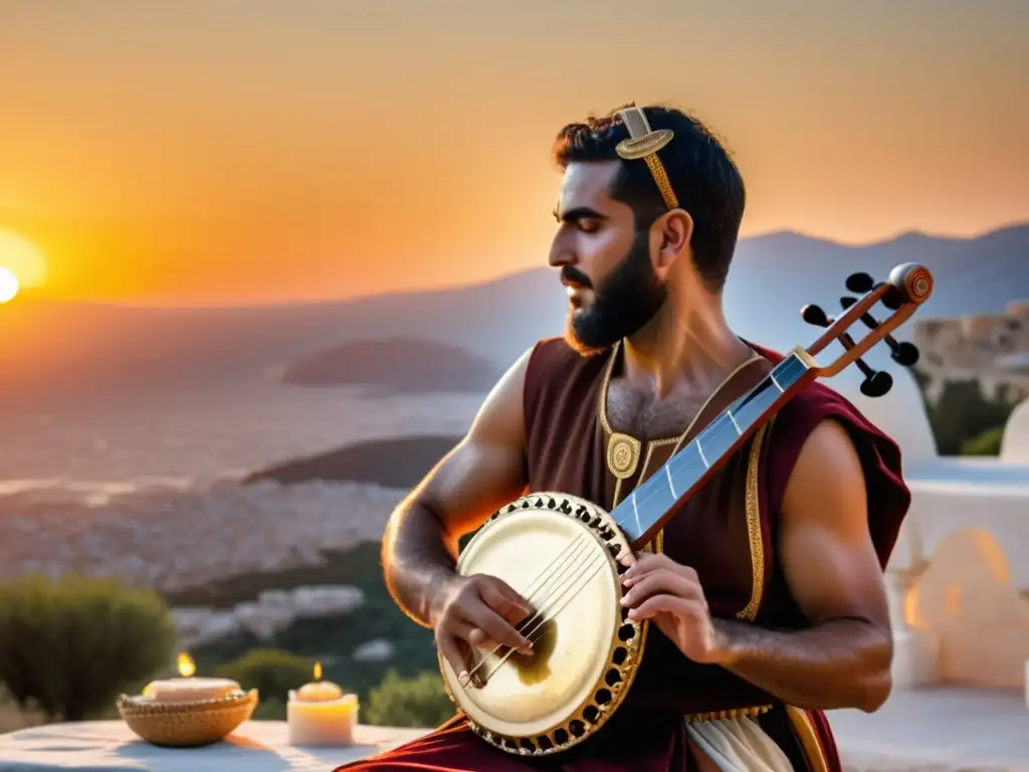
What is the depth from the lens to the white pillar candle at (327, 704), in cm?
457.8
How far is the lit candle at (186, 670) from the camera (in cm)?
444.1
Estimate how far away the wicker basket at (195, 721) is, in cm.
438.3
